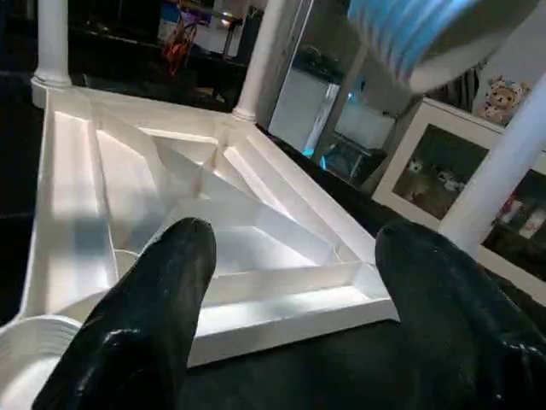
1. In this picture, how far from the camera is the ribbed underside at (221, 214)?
39.6 centimeters
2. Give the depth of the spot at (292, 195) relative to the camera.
47.8 centimeters
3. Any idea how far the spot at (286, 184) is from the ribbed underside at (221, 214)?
12.9 centimeters
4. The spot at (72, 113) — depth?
49.4 centimeters
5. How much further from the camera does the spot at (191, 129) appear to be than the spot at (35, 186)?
25.3 centimeters
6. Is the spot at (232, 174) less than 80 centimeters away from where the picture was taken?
Yes
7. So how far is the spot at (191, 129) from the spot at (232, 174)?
14.6 centimeters
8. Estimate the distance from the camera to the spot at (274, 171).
51.9 centimeters
